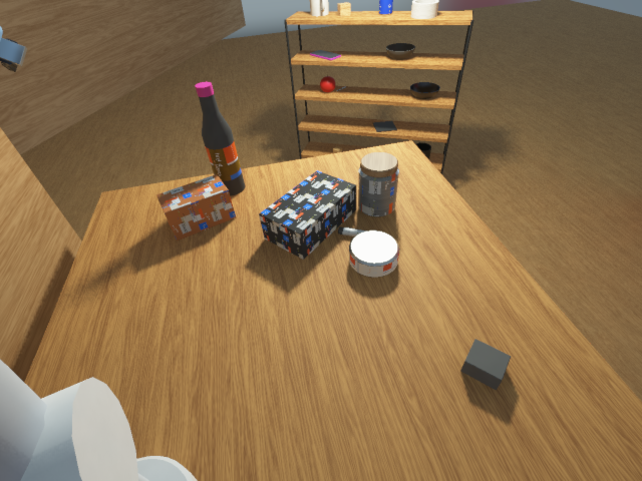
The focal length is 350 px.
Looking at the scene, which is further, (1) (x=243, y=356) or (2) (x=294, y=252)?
(2) (x=294, y=252)

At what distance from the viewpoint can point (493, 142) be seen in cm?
219.4

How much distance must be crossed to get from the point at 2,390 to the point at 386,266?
18.74 inches

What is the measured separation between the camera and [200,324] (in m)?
0.55

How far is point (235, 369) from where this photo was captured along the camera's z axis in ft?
1.60

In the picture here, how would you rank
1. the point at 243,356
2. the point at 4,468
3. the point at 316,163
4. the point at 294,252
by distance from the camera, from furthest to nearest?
the point at 316,163 > the point at 294,252 > the point at 243,356 > the point at 4,468

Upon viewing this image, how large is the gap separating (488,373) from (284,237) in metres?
0.37

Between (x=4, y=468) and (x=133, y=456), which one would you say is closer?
(x=4, y=468)

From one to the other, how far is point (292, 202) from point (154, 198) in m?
0.35

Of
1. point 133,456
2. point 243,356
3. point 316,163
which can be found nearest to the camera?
point 133,456

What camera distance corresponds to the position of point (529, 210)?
67.20 inches

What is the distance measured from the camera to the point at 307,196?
0.67 metres

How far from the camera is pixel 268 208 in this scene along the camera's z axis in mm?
646

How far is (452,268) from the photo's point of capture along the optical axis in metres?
0.60

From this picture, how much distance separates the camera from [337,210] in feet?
2.18

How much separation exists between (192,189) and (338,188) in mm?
285

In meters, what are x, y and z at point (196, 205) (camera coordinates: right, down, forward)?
(-0.235, -0.065, 0.668)

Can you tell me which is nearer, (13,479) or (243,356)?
(13,479)

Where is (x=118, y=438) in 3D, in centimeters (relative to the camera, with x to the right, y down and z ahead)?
(-14.9, 14.6, 26.1)

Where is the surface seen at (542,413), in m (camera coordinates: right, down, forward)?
(0.265, 0.207, 0.424)

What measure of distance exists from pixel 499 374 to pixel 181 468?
0.38 m

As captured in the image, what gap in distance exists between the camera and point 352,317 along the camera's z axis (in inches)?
21.22

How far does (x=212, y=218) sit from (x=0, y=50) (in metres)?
0.38
